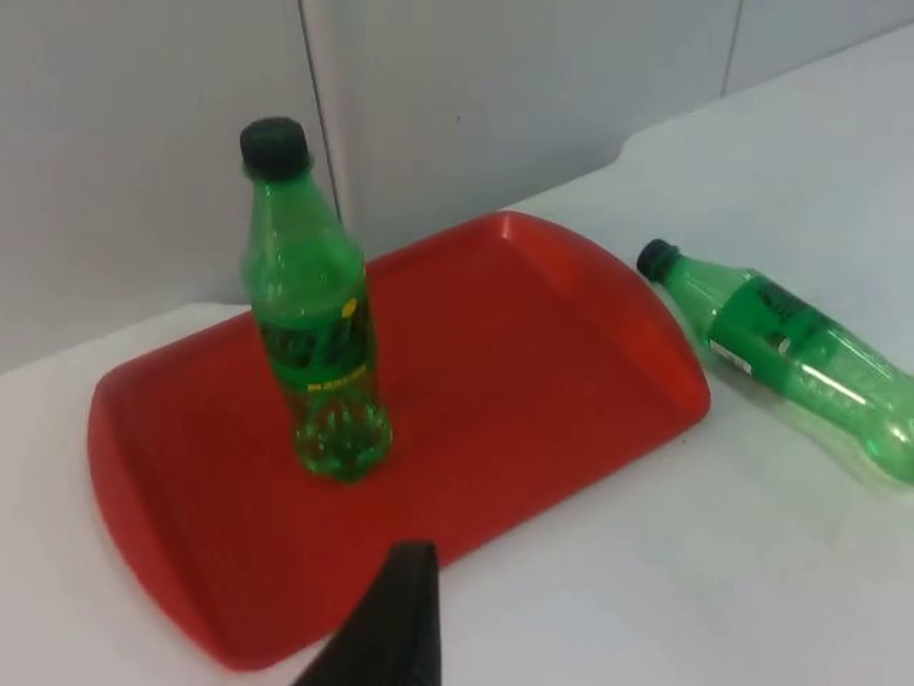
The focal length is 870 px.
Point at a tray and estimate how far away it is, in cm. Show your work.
Location: (543, 359)
Endpoints: (122, 557), (631, 269)
Apparent span = sqrt((631 - 122)^2 + (557 - 269)^2) = 585 px
Real span: about 38.7 cm
Distance = focal length * real span / apparent span = 870 * 38.7 / 585 = 57.6 cm
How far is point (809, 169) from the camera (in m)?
0.77
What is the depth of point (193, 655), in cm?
48.0
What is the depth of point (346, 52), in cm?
59.1
